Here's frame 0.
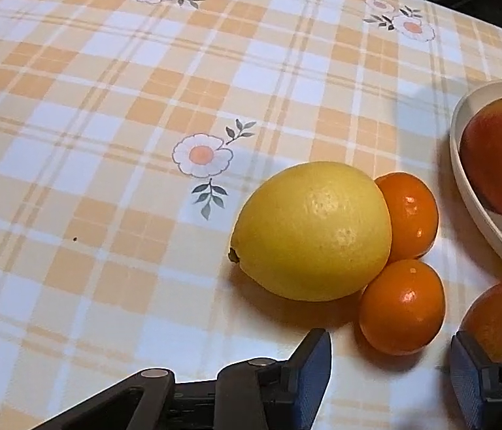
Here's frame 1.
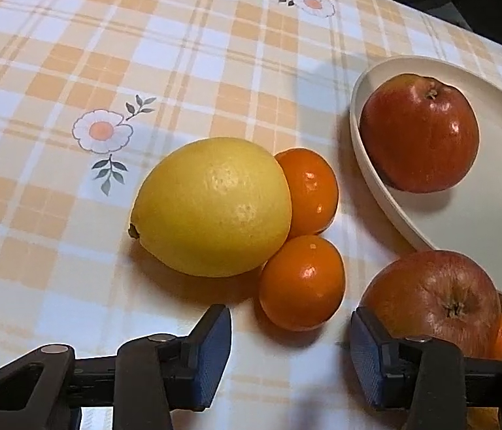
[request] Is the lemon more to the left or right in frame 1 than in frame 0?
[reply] left
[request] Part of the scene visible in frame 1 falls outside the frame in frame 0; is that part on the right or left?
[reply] right
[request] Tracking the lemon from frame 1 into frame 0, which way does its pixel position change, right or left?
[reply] right
